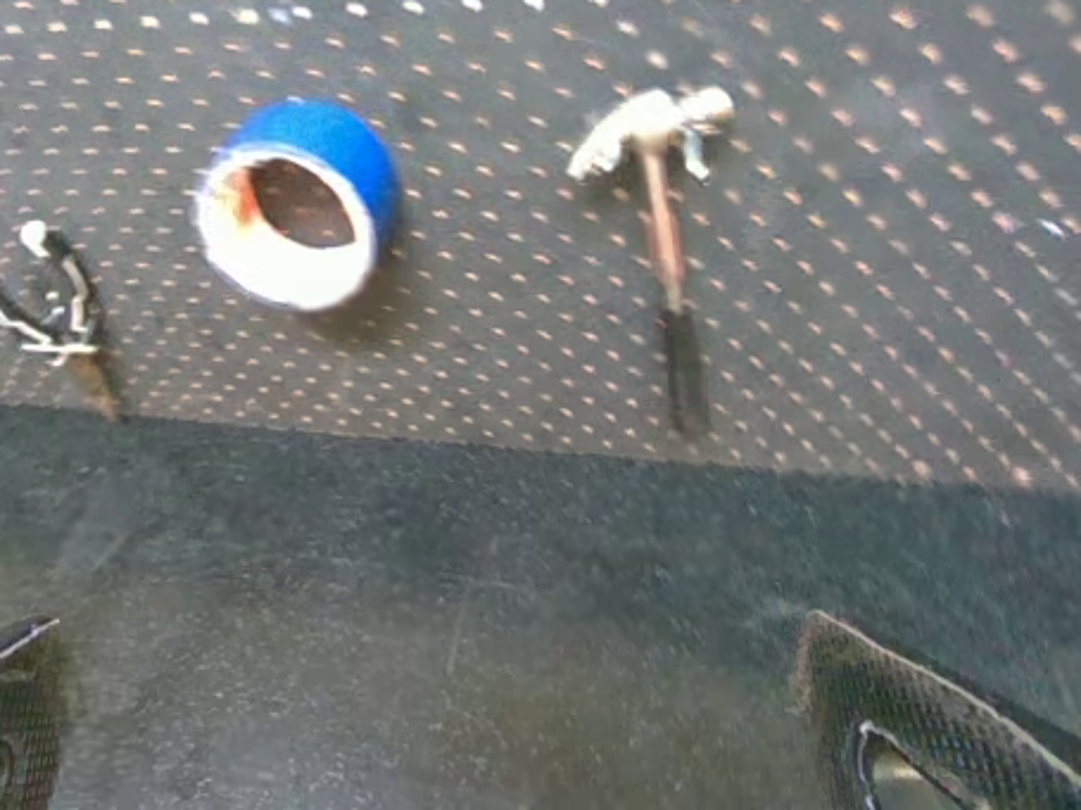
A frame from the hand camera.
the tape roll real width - 8 cm
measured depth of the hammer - 34 cm
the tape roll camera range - 35 cm
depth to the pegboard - 36 cm
